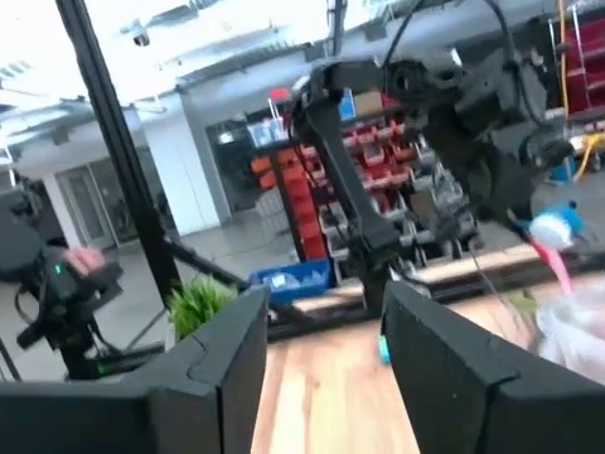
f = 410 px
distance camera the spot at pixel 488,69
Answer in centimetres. 43.4 cm
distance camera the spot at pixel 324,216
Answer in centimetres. 263.9 cm
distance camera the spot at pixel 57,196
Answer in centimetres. 501.4 cm
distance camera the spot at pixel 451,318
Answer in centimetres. 8.3 cm
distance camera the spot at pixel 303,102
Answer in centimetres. 68.2 cm
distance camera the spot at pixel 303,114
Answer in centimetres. 69.0 cm
